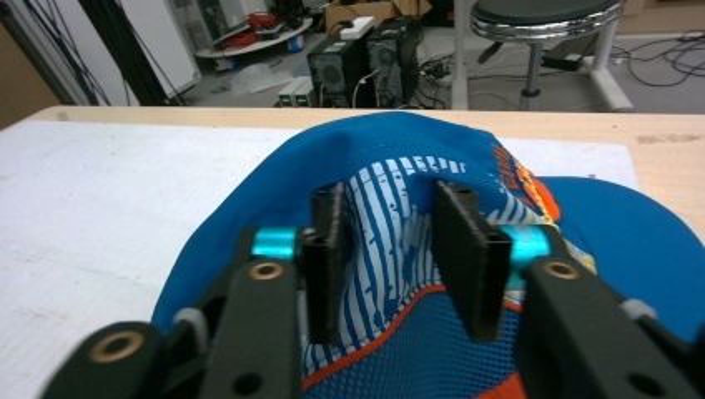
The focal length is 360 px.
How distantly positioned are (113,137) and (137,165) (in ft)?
0.365

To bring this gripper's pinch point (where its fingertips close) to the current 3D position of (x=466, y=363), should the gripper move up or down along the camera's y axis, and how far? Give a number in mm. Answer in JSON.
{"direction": "down", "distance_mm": 43}

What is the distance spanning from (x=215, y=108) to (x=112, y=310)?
0.299 metres

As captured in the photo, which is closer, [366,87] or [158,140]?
[158,140]

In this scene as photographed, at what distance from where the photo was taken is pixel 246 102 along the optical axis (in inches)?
82.67

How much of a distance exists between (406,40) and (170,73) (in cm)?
138.8

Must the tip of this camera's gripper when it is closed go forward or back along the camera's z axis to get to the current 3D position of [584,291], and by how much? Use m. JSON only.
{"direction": "back", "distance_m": 0.050}

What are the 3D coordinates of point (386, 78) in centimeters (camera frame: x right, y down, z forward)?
(15.2, -53.8, 161.9)

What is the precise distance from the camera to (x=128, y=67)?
4.054 ft

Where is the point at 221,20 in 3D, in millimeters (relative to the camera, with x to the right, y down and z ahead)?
(-987, -1347, 2716)

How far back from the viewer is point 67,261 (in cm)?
27.4

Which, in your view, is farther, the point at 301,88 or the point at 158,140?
the point at 301,88

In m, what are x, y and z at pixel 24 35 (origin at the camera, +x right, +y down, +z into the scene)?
(-1.357, -0.675, 1.488)

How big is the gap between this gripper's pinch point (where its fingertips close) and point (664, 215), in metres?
0.180

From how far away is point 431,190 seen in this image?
10.2 cm

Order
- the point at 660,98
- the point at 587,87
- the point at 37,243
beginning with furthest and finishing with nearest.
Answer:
the point at 587,87 > the point at 660,98 > the point at 37,243

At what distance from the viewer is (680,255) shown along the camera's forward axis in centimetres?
17.8

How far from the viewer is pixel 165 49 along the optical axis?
80.49 inches

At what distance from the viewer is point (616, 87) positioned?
4.668ft

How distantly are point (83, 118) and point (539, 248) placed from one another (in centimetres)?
66.2

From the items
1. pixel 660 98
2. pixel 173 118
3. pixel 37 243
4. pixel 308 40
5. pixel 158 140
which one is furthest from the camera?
pixel 308 40

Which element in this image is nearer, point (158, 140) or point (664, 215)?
point (664, 215)

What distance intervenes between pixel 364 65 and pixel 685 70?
4.540 ft

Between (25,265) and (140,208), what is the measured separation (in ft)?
0.296

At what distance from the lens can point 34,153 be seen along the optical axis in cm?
45.5

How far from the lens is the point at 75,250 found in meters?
0.284

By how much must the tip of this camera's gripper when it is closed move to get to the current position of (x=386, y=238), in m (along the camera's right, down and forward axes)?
(0.001, 0.005, -0.011)
